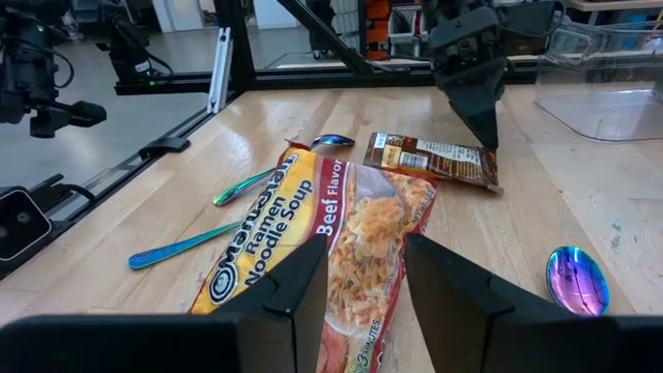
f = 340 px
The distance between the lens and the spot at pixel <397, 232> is 18.1 cm.
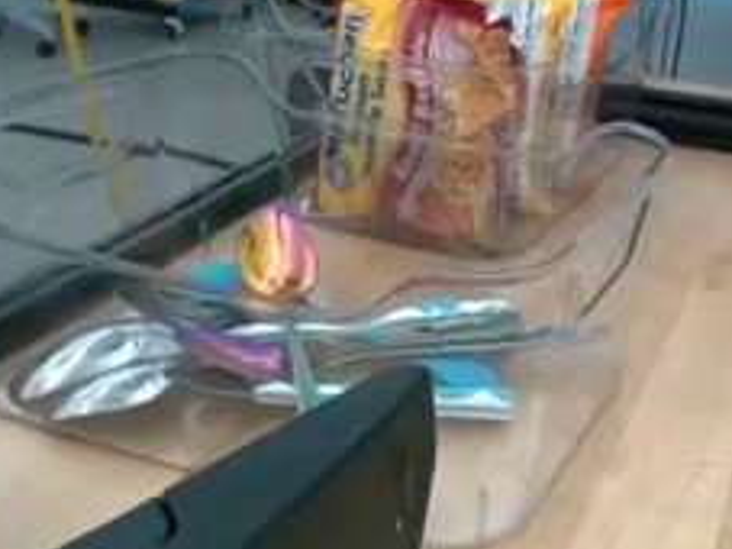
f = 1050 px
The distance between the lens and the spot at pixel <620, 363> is 45.4 cm.
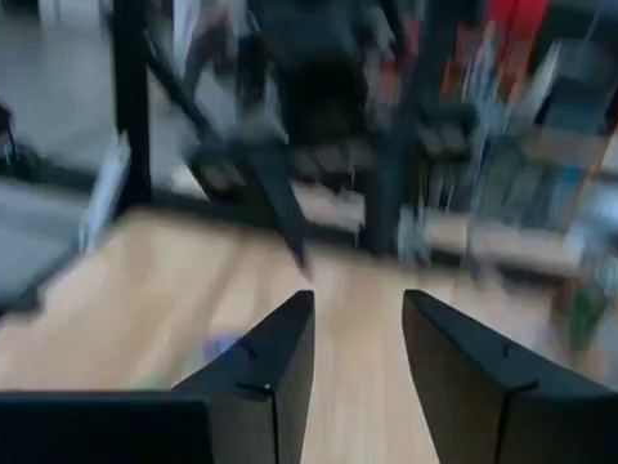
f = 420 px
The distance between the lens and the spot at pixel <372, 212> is 23.9 cm.
